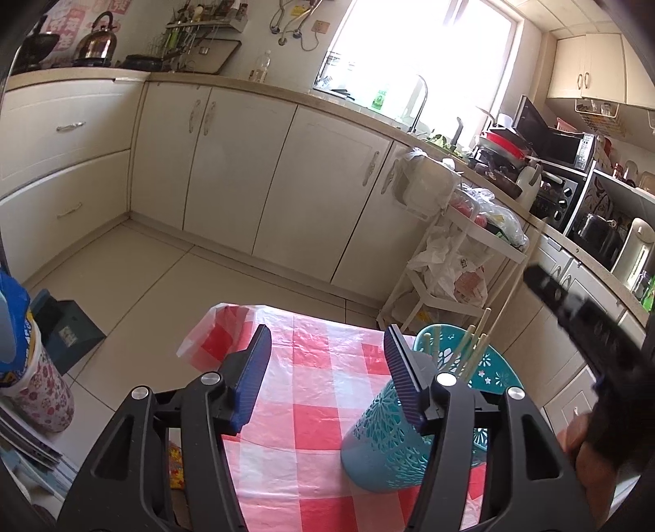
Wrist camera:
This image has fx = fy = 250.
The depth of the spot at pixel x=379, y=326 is 1064 mm.
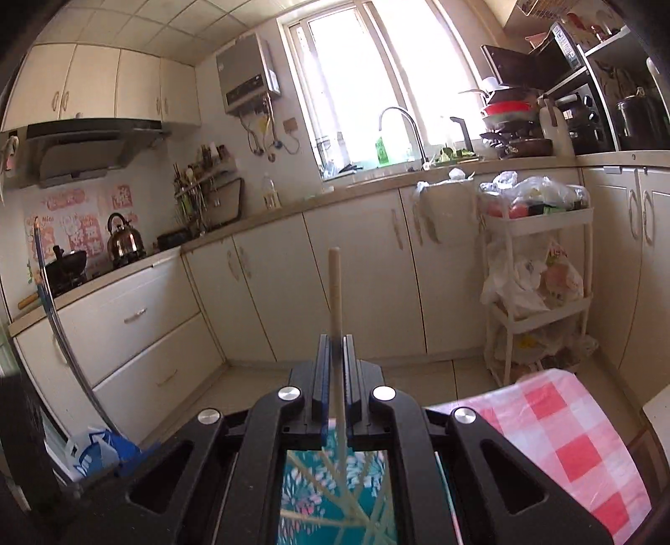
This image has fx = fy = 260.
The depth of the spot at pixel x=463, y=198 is 640 mm.
